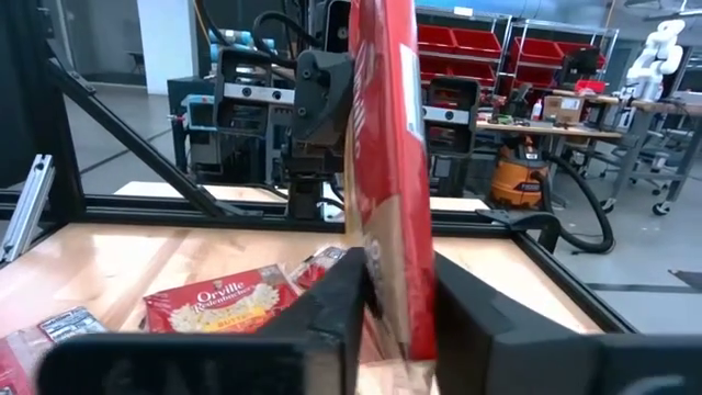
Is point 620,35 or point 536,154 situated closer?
point 536,154

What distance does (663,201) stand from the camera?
10.635 ft

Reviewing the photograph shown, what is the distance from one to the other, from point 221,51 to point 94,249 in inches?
14.64

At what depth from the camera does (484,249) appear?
561 mm

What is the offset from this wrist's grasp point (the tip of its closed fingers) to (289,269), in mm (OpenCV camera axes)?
(-93, 72, 355)

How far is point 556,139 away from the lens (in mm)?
3060

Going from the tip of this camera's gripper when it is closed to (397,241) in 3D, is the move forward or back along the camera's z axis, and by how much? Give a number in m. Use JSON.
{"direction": "back", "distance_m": 0.028}

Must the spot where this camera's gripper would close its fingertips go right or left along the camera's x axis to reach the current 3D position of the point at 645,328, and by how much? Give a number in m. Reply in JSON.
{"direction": "right", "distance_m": 1.358}

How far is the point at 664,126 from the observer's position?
3164 millimetres

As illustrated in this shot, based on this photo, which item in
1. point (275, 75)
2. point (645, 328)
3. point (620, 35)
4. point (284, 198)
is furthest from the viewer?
point (620, 35)

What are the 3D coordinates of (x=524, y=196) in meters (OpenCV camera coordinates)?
(1.350, -0.025, 2.780)

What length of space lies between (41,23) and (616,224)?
348.6 cm

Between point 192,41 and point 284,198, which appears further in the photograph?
point 192,41

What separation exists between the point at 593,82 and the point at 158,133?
4.160m

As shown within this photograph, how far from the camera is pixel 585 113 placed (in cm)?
327.0

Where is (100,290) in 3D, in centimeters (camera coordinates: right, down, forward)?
(-28.1, 10.0, 39.4)

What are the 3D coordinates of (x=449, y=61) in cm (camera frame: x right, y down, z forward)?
(94.8, -135.6, 348.5)

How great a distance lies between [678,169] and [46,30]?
4.211 meters

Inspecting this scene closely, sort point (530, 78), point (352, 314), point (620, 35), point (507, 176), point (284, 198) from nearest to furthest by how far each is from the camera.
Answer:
point (352, 314)
point (284, 198)
point (507, 176)
point (530, 78)
point (620, 35)

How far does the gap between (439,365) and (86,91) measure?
55.7 cm

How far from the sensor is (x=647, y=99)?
268.5 centimetres

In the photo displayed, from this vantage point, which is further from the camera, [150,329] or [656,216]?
[656,216]

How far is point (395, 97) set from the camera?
0.088 meters

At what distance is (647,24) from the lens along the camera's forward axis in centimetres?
419.6

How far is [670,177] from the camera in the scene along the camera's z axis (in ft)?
10.144

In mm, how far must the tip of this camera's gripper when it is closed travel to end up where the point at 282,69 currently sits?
195

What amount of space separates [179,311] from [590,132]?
11.435ft
